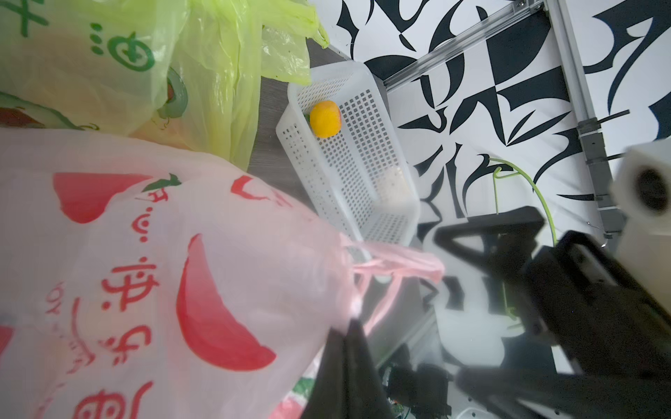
The picture puts the surface at (607,164) at a depth of 498 millimetres.
The Euclidean distance from the surface at (508,267) to the surface at (526,296) measures 26 millimetres.
The depth of the surface at (502,19) is 615 millimetres.
The range from the camera to the surface at (608,65) is 509 millimetres.
Seen from the camera, of the surface at (508,267) and the surface at (595,78) the further one is the surface at (595,78).
